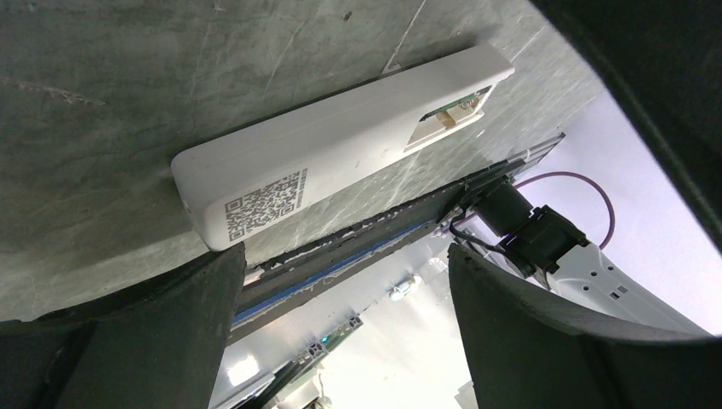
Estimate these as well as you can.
Operator: Find the real distance, not the image one, between point <515, 283> and point <600, 169>. In cm, please.
Robot: Roughly 69.7 cm in a straight line.
Operator: Estimate the distance from the camera to point <600, 169>. In cm, please.
Robot: Approximately 66.5 cm.
Operator: how far between point <598, 50> and point <557, 152>
In cm, please.
Robot: Straight line: 73.4 cm.
Operator: Depth estimate for point <106, 247>, please. In cm, please.
Robot: Estimated at 12.0 cm.
Operator: Does point <549, 387> lie beyond 10 cm of the camera?
Robot: no
